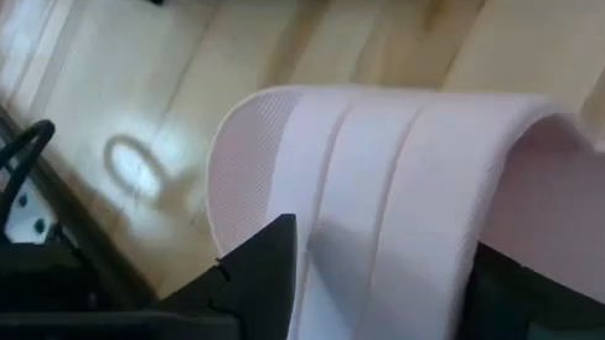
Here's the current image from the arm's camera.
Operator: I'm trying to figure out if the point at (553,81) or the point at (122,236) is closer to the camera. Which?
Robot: The point at (553,81).
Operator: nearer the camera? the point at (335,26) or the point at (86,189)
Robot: The point at (335,26).
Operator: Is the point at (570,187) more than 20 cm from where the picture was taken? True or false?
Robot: False.
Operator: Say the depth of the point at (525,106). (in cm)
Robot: 8.5 cm.
